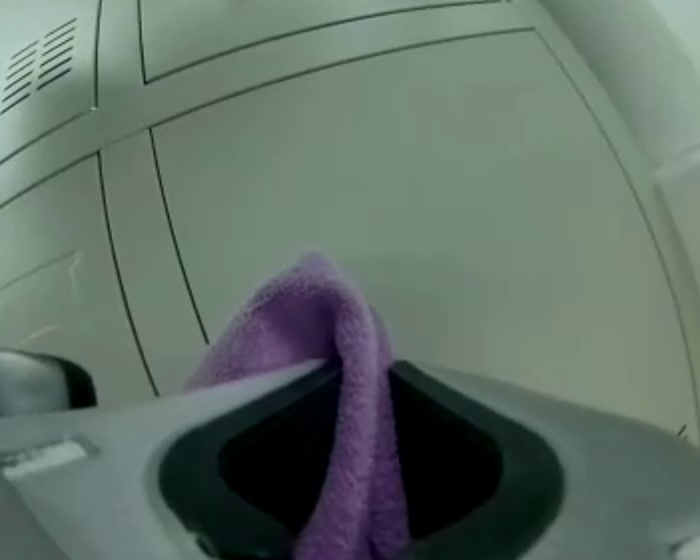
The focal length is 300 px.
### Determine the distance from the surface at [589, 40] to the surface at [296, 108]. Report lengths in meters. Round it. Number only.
0.25

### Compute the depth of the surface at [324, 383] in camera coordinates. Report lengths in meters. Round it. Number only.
0.10

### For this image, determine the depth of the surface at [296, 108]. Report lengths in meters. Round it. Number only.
0.13

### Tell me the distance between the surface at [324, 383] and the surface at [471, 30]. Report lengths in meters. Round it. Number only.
0.22

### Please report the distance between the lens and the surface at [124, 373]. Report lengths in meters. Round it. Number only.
0.12

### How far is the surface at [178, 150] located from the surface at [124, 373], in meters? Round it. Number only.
0.11

